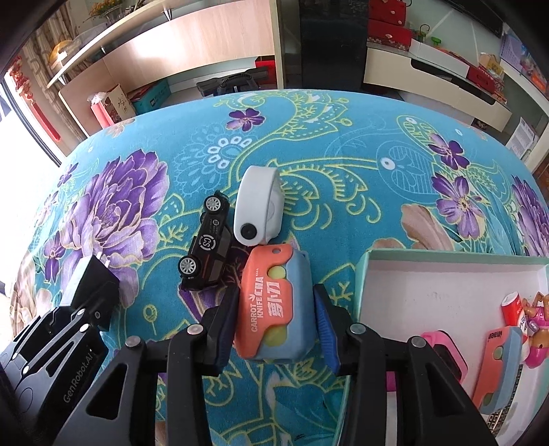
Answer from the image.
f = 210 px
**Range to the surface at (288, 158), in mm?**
~180 mm

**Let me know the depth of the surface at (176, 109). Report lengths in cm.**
~25.5 cm

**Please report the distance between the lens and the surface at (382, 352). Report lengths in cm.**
~6.0 cm

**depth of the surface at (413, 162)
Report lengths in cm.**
~16.8 cm

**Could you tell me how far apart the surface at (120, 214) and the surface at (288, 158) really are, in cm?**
~18.0 cm

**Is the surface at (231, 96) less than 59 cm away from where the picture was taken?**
Yep

